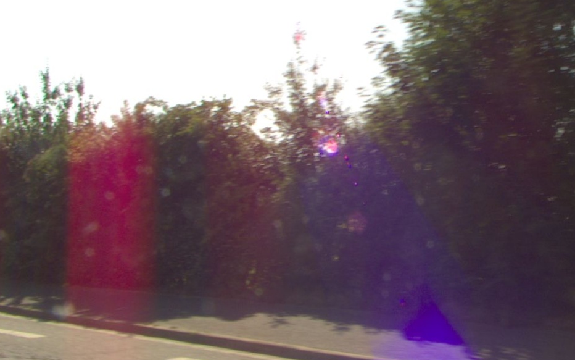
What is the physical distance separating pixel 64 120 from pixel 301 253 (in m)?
11.3

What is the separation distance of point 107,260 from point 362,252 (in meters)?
7.25

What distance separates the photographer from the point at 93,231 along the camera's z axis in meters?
15.8

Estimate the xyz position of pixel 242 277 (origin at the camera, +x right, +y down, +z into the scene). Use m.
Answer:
(-0.95, 2.03, 13.25)

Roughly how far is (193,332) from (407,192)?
4.21 m

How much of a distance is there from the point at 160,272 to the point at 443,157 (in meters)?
7.94

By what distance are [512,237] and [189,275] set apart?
776 centimetres

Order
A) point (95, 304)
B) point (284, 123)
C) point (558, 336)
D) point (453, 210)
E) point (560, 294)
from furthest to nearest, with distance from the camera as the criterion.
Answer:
point (284, 123), point (95, 304), point (453, 210), point (560, 294), point (558, 336)

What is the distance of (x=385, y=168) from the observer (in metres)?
10.3

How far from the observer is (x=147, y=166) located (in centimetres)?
1424

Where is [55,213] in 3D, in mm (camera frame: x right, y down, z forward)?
(-6119, 913, 17142)

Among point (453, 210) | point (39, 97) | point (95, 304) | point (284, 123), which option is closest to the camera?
point (453, 210)

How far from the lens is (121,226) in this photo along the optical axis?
15.1 m

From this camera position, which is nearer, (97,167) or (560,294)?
(560,294)

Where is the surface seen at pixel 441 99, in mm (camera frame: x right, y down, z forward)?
(2089, -1042, 8066)

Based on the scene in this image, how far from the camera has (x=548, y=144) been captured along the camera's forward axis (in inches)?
345

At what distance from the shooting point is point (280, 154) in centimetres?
1359

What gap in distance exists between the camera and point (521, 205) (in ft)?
27.9

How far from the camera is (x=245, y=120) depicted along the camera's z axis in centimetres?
1539

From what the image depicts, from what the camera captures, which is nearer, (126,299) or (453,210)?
(453,210)

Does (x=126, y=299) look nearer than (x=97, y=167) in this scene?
Yes

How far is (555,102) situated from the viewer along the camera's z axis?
29.5 ft

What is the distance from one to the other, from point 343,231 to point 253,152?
3.03 metres
